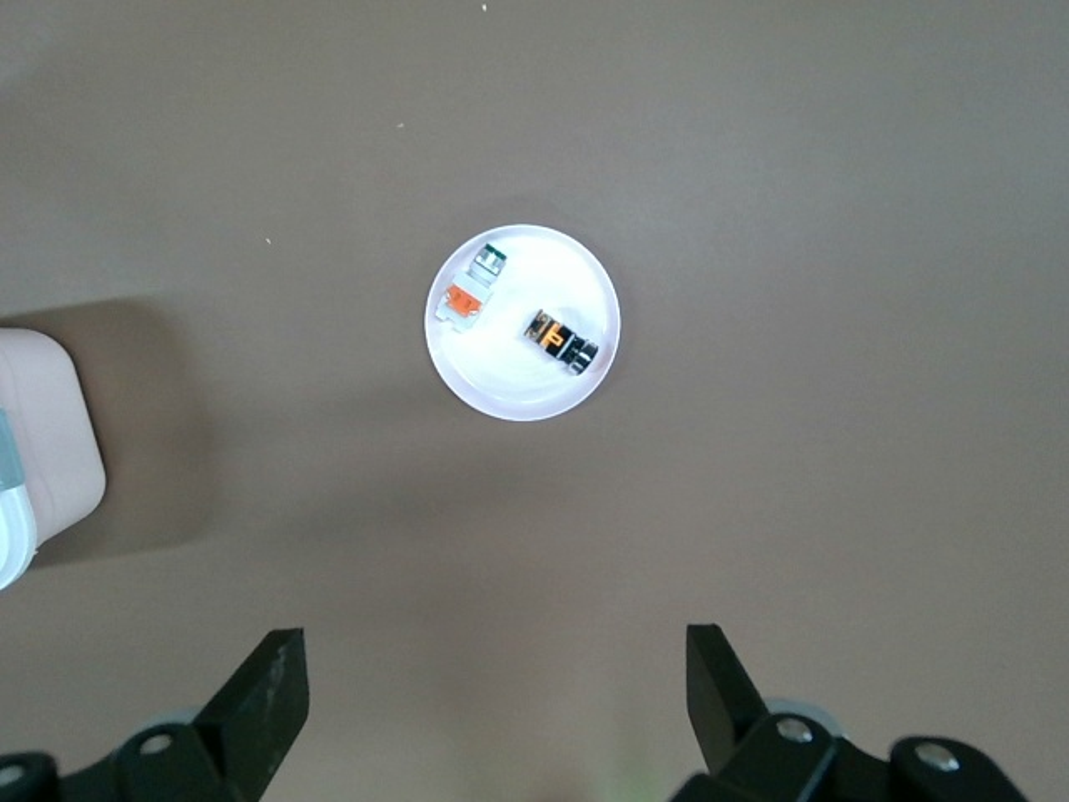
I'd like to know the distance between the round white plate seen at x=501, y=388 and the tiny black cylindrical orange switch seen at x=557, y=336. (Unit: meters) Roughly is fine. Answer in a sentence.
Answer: As the crow flies, the round white plate seen at x=501, y=388 to the tiny black cylindrical orange switch seen at x=557, y=336 is 0.08 m.
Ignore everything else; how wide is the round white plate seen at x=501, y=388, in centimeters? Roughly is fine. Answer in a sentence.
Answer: The span of the round white plate seen at x=501, y=388 from edge to edge is 19 cm.
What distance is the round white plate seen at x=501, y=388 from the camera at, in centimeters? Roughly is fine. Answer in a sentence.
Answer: The range from the camera to the round white plate seen at x=501, y=388 is 64 cm.
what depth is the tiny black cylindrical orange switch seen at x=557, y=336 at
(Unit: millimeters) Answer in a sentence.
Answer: The tiny black cylindrical orange switch seen at x=557, y=336 appears at a camera distance of 601 mm.
